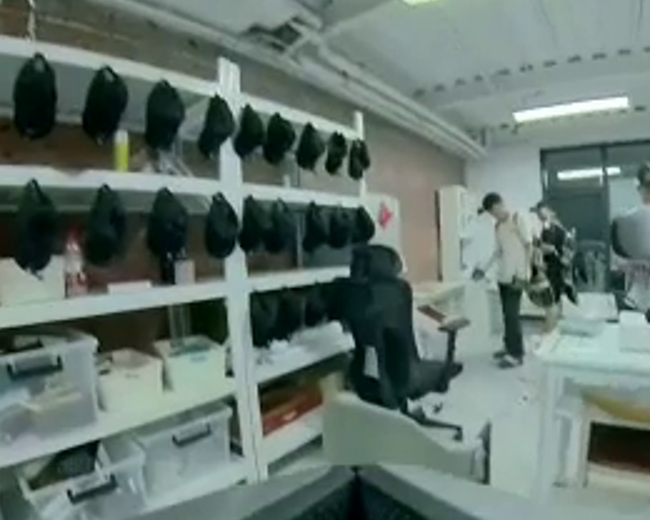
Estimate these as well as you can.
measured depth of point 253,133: 62.9 inches
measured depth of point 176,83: 53.1 inches
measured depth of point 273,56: 92.3 inches
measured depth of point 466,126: 178.2 inches
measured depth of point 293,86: 107.1 inches
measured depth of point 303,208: 76.0 inches
